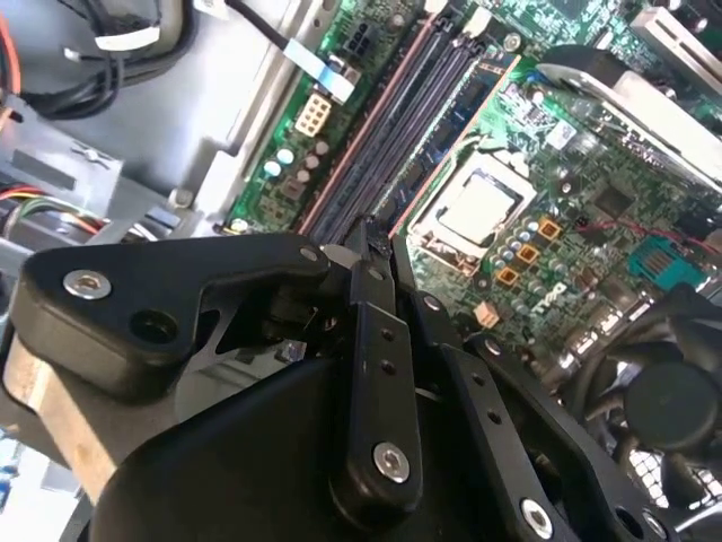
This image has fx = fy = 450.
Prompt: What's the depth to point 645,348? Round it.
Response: ~0.23 m

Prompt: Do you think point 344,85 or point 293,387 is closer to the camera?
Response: Point 293,387

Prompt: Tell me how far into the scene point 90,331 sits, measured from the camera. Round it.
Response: ~0.06 m

